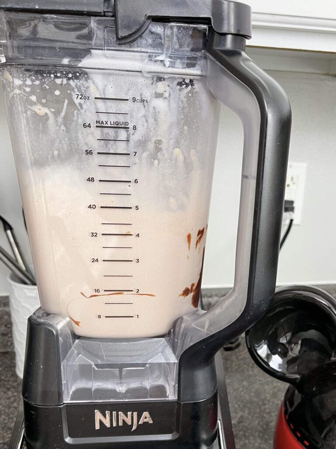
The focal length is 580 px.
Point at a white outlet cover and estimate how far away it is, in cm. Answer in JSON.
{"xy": [296, 187], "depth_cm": 98.0}
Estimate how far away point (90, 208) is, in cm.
62.0
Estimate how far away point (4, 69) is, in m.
0.59
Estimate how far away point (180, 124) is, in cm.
60.9
